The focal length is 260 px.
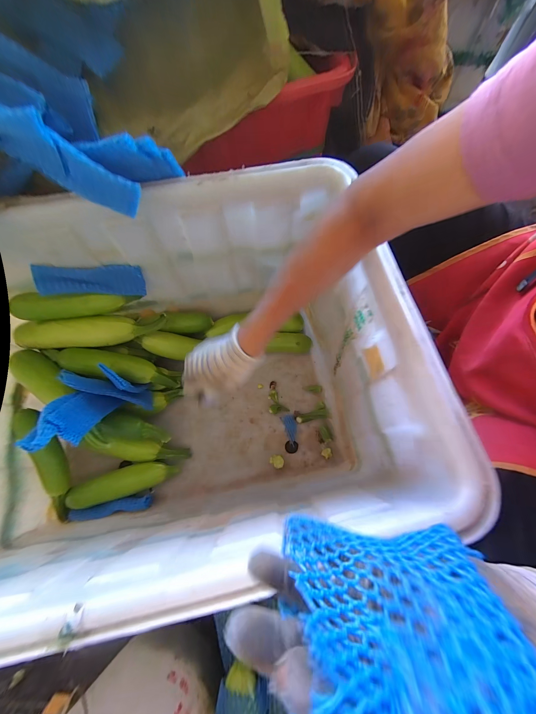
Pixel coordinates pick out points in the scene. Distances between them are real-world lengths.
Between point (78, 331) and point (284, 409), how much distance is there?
449mm

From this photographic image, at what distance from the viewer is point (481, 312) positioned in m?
0.36

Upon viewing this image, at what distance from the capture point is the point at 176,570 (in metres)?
0.23

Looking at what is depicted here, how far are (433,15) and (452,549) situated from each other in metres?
0.75

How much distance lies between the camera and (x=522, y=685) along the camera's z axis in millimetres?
94

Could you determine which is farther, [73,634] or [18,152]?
[18,152]

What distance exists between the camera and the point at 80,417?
1.355 feet

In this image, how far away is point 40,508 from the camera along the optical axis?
1.634 feet

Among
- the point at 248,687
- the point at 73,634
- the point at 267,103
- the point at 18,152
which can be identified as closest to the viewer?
the point at 73,634

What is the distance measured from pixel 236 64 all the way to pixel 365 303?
0.47 meters

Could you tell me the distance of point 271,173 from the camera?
38.3 centimetres

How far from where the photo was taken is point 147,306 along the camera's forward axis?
593mm

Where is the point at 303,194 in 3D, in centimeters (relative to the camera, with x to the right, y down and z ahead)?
(5.6, -25.2, 40.1)

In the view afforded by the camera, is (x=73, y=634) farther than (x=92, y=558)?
No

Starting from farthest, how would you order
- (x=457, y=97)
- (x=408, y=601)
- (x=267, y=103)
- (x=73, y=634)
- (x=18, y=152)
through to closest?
1. (x=457, y=97)
2. (x=267, y=103)
3. (x=18, y=152)
4. (x=73, y=634)
5. (x=408, y=601)

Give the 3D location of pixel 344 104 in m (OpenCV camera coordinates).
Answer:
(0.149, -0.492, 0.502)

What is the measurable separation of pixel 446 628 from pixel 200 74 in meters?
0.71

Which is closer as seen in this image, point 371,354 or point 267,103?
point 371,354

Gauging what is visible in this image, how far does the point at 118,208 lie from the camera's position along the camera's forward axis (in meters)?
0.35

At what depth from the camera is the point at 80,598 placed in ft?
0.70

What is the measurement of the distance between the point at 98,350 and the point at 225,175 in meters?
0.39

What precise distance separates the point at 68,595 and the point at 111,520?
0.33m

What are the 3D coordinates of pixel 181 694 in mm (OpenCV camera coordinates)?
(-117, 457, 349)
